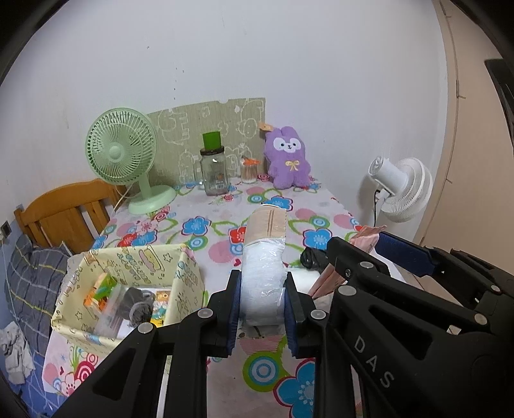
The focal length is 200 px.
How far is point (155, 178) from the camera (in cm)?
65.6
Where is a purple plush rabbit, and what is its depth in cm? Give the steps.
Position in the image: (284, 150)
Endpoints: (268, 161), (305, 154)
Size in pixels = sqrt((305 - 268)^2 + (161 - 154)^2) = 38 px
True size: about 12.0 cm
Depth = focal length * true size / size in pixels = 200 * 12.0 / 38 = 63.2 cm
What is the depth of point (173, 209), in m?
0.535
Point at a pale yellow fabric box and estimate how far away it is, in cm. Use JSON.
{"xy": [170, 266], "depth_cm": 26.4}
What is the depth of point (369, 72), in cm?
52.2
